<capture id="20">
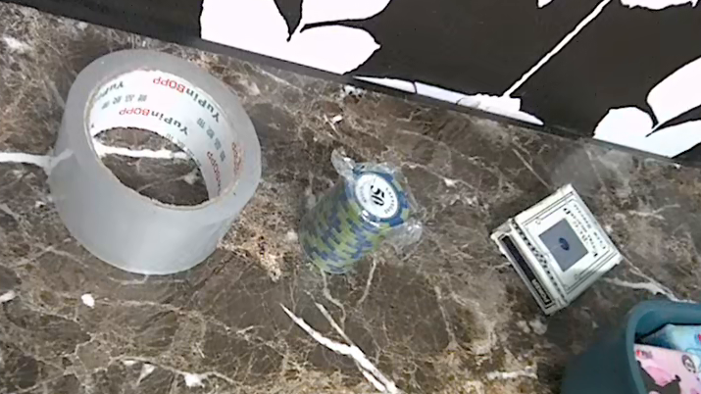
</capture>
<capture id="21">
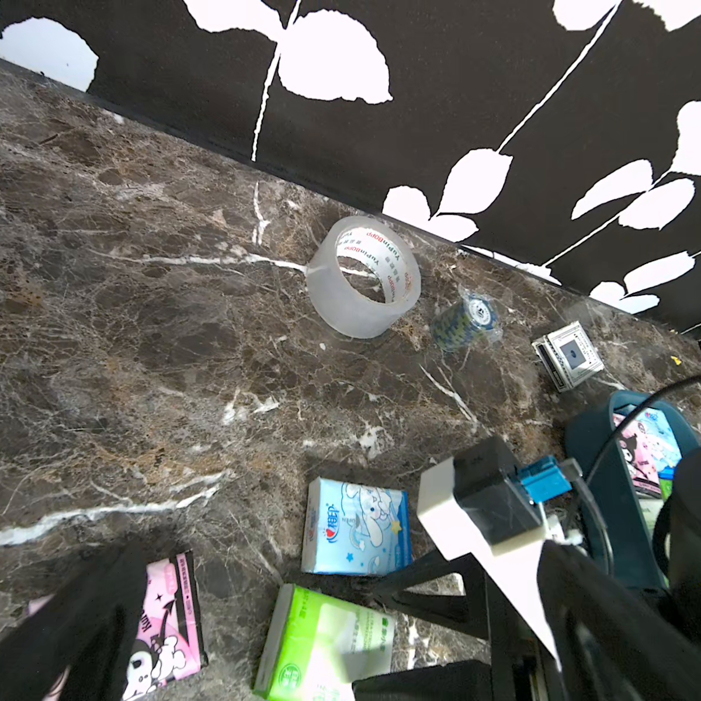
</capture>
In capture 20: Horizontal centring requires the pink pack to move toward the left.
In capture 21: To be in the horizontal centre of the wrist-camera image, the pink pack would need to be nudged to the right.
